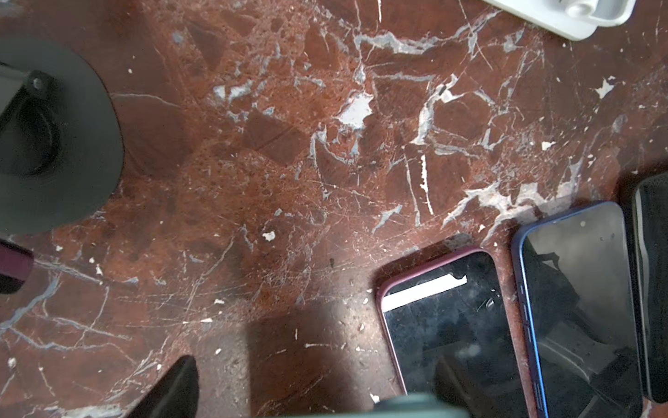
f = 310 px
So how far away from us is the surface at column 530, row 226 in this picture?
It's 7.3 inches away.
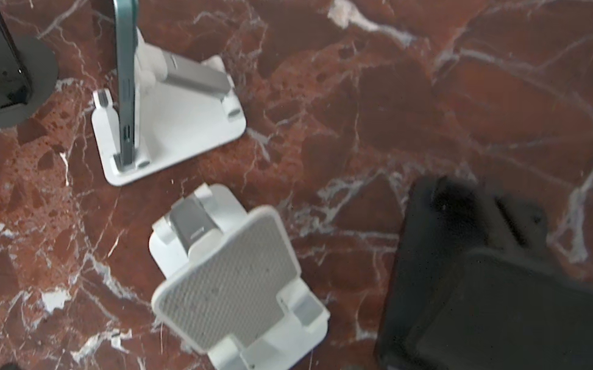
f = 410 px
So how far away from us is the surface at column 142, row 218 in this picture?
It's 11.0 inches away.
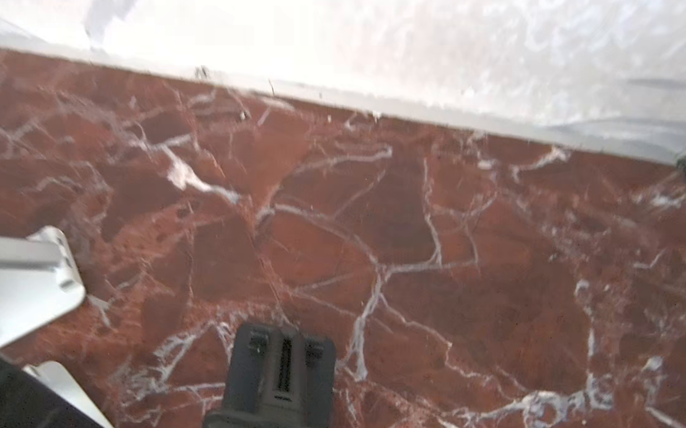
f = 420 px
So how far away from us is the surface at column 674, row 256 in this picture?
It's 15.7 inches away.
